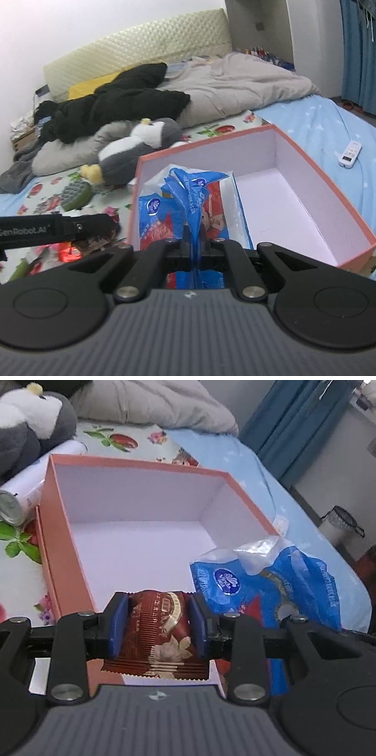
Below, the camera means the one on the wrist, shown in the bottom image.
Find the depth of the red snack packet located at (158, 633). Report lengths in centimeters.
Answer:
approximately 12.5 centimeters
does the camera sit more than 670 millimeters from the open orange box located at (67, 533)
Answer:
no
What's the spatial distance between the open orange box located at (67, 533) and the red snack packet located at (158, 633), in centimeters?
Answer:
approximately 18.8 centimeters
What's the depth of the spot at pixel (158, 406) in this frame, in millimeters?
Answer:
approximately 763 millimeters
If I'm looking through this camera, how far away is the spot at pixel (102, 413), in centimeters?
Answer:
approximately 64.9 centimeters
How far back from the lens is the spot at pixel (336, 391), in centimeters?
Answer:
approximately 176.4 centimeters
